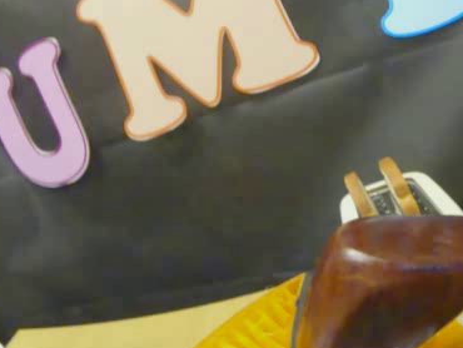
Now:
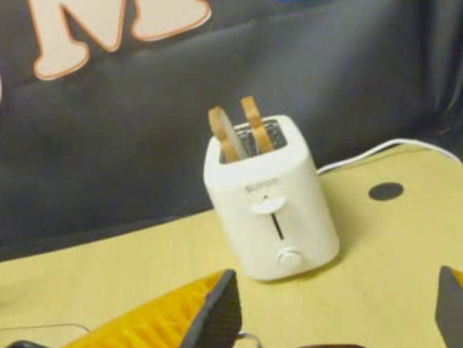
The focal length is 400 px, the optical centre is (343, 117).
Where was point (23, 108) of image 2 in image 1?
[115, 167]
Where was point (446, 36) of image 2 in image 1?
out of view
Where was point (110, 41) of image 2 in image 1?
[210, 95]
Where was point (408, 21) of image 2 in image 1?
out of view
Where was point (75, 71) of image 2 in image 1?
[172, 129]
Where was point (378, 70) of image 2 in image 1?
out of view
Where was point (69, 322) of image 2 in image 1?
out of view
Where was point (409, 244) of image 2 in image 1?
out of view
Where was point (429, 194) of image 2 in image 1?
out of view
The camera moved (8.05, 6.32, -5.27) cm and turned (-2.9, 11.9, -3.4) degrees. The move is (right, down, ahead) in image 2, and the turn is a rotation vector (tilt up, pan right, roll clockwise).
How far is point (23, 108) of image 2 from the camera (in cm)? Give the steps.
In image 1: (115, 167)
Lens distortion: too large to triangulate
Depth ≈ 60.3 cm
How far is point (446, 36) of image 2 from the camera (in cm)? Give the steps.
In image 1: out of view, so can't triangulate
Depth ≈ 80.9 cm
